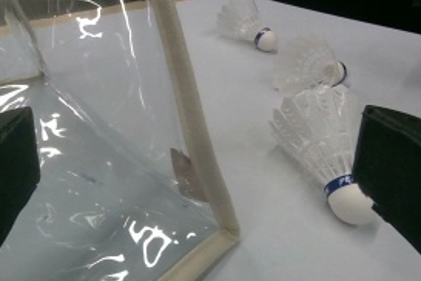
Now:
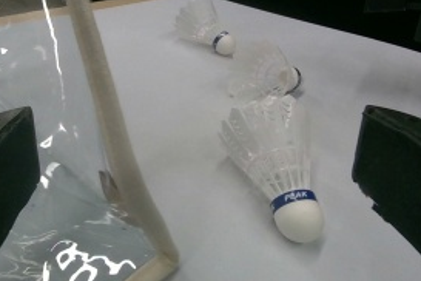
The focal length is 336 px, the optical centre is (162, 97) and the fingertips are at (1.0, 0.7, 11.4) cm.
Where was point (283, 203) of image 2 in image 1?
[338, 186]
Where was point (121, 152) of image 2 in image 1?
[196, 129]
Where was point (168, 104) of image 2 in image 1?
[216, 96]
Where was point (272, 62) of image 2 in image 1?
[317, 56]
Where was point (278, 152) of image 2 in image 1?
[331, 138]
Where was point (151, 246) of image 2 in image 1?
[214, 220]
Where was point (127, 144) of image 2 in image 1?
[202, 122]
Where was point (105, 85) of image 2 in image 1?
[184, 68]
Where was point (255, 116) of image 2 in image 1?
[308, 104]
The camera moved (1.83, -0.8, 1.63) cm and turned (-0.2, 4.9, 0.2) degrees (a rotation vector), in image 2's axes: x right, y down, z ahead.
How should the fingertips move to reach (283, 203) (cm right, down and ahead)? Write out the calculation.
In image 1: (338, 186)
Lens distortion: small
Without the rotation = (338, 186) rotated by (0.2, -4.9, -0.2) degrees = (303, 181)
Shift in y = 181 − 203 = -22 px
Pixels from centre = 181 − 97 = 84 px
Depth = (focal length × move down − pixels from centre × move ahead) / shift = (336 × (-0.8) − 84 × 1.63) / (-22) = (-268.8 − 136.92) / (-22) = -405.72 / (-22) = 18.4 cm
Right of the camera = (x − centre x) × depth / focal length = (283 − 162) × 18.4 / 336 = 6.6 cm
Down from the camera = (y − centre y) × depth / focal length = (203 − 97) × 18.4 / 336 = 5.8 cm
Offset = (right, down, depth) − fingertips = (6.6, 5.8, 18.4) − (1.0, 0.7, 11.4) = (5.6, 5.1, 7.0) cm
If I closed now, would that point be between the fingertips? no
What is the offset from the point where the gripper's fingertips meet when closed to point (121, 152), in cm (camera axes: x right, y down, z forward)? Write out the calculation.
In image 1: (196, 129)
Lens distortion: small
Without the rotation = (196, 129) rotated by (0.2, -4.9, -0.2) degrees = (167, 128)
Shift in x = 167 − 121 = 46 px
Pixels from centre = 167 − 162 = 5 px
Depth = (focal length × move right − pixels from centre × move ahead) / shift = (336 × 1.83 − 5 × 1.63) / 46 = (614.88 − 8.15) / 46 = 606.73 / 46 = 13.2 cm
Right of the camera = (x − centre x) × depth / focal length = (121 − 162) × 13.2 / 336 = -1.6 cm
Down from the camera = (y − centre y) × depth / focal length = (152 − 97) × 13.2 / 336 = 2.2 cm
Offset = (right, down, depth) − fingertips = (-1.6, 2.2, 13.2) − (1.0, 0.7, 11.4) = (-2.6, 1.5, 1.8) cm
If I closed now, would that point be between the fingertips? no
